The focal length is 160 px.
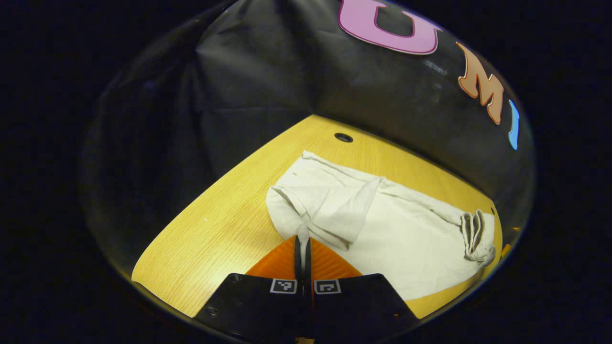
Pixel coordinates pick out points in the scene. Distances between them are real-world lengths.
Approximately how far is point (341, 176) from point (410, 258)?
0.194 m

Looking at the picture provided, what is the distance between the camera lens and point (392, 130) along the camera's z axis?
0.447m

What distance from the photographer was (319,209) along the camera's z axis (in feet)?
0.647

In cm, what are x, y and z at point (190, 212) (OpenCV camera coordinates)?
(-15.5, 5.9, 15.6)

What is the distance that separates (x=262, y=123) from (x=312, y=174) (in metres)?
0.398

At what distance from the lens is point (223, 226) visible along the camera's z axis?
0.156 metres

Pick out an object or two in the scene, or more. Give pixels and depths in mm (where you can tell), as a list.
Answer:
- gathered waistband (475, 234)
- yellow wooden table (215, 230): 150 mm

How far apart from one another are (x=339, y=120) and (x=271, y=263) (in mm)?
520

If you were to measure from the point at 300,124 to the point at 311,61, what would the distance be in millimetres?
237

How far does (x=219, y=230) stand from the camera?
0.497 feet

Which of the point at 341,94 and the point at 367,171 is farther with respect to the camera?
the point at 341,94

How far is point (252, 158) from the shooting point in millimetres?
270

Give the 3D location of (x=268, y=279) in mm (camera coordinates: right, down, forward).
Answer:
(-21, 68, 66)

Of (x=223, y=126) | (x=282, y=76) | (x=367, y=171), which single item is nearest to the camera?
(x=367, y=171)

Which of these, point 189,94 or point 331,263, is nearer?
point 331,263

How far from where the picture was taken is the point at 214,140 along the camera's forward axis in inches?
21.53

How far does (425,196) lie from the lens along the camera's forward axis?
248 millimetres

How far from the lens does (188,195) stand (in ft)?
1.645
